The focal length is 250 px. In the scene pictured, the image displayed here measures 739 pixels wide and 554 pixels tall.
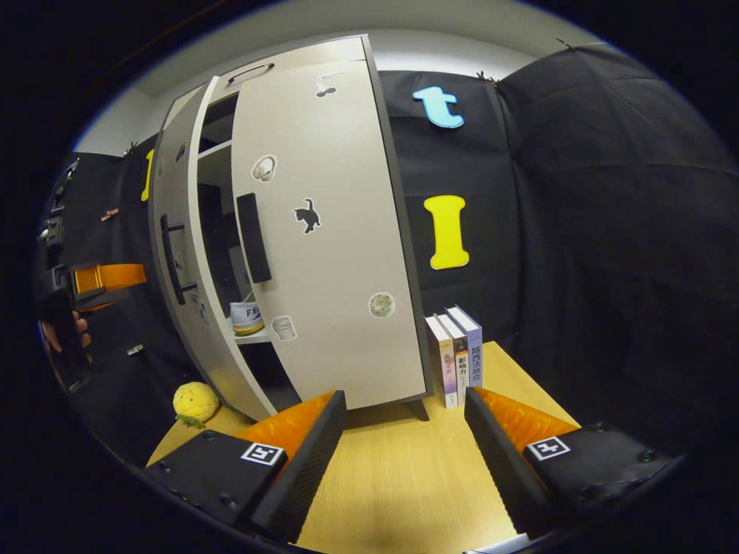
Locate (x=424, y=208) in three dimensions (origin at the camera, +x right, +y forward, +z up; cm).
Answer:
(18.2, 78.9, 26.7)

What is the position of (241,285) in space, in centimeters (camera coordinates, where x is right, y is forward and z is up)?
(-40.9, 70.3, -2.6)

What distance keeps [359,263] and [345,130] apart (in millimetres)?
247

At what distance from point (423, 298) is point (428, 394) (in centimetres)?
46.0

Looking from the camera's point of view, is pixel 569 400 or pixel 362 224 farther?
pixel 569 400

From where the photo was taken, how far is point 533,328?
0.828 metres

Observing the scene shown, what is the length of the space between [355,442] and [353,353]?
0.283 meters

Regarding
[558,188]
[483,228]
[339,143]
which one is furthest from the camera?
[483,228]

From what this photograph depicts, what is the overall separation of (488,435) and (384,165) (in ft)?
1.267

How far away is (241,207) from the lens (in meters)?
0.302

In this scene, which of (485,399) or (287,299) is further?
(287,299)

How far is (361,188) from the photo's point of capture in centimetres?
34.7

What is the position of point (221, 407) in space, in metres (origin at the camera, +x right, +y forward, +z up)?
(-0.521, 0.600, -0.484)

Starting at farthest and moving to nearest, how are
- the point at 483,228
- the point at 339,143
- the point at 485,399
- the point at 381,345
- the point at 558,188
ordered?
the point at 483,228 → the point at 558,188 → the point at 381,345 → the point at 339,143 → the point at 485,399

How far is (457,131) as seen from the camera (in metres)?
0.741

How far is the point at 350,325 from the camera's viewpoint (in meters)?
0.388

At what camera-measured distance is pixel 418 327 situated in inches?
15.92

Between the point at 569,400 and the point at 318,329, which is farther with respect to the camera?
the point at 569,400

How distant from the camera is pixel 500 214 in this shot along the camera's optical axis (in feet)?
2.683

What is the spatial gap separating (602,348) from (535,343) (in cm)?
34.5

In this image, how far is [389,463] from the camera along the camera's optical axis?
0.361 m

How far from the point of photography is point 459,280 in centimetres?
85.5

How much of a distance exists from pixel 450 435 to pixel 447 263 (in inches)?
24.91
